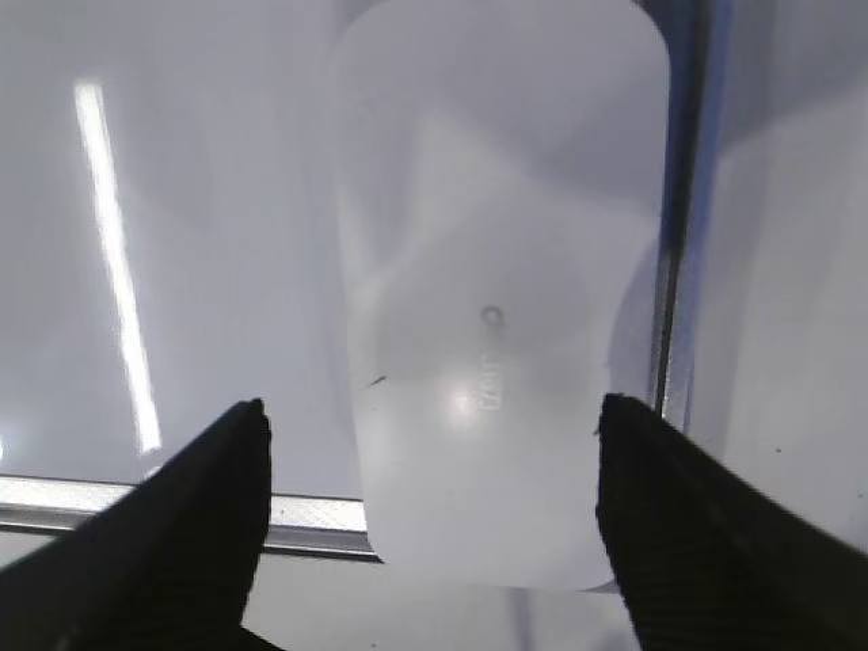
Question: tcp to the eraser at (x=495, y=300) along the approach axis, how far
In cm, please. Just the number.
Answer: 2.4

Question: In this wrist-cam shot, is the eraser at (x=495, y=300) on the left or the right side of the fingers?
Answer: right

